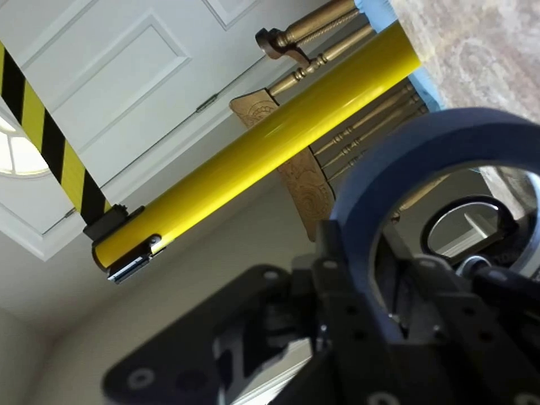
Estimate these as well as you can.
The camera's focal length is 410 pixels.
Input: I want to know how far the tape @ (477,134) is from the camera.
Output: 13.5 centimetres from the camera.
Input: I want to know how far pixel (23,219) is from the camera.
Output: 203.1 centimetres from the camera.
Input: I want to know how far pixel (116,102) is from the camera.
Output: 175.8 centimetres from the camera.
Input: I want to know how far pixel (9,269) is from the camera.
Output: 216.5 centimetres from the camera.
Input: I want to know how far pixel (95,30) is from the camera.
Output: 160.0 centimetres from the camera.
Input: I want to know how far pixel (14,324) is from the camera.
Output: 229.5 centimetres from the camera.
